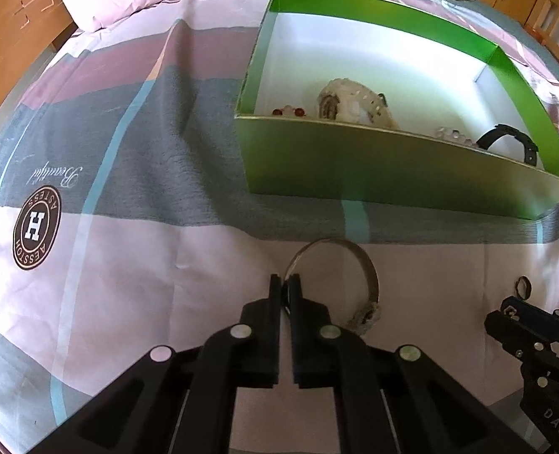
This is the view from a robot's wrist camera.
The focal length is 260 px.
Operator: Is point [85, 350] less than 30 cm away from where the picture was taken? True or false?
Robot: True.
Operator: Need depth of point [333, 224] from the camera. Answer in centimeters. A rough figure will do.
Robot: Approximately 16 cm.
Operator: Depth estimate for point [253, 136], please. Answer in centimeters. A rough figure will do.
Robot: Approximately 11 cm.
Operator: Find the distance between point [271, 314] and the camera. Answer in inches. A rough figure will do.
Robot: Approximately 4 in.
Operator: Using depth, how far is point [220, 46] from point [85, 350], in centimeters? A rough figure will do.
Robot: Approximately 32 cm.
